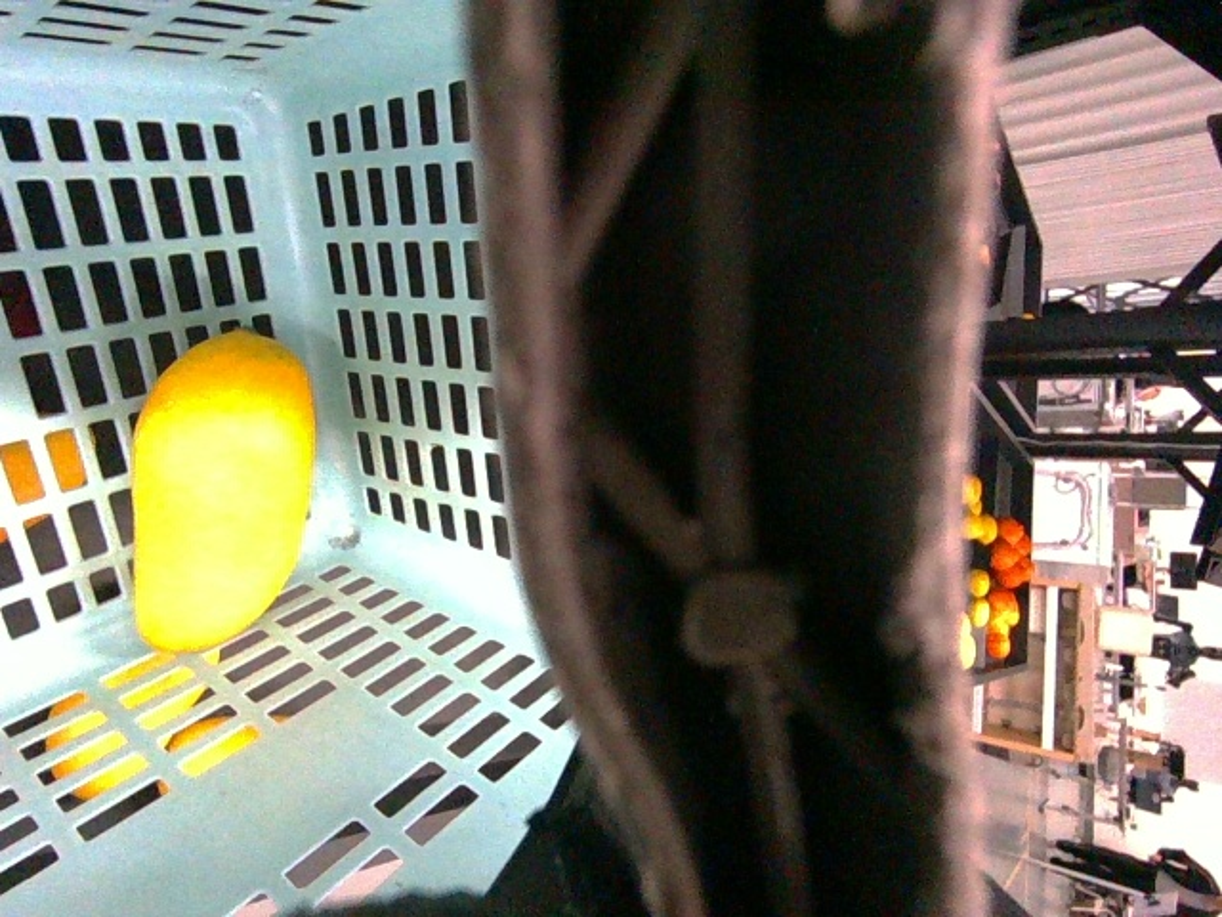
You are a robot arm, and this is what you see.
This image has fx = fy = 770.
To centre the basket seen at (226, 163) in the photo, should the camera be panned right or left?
left

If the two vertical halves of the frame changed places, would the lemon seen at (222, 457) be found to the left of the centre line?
no

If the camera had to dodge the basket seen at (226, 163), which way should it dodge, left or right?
right

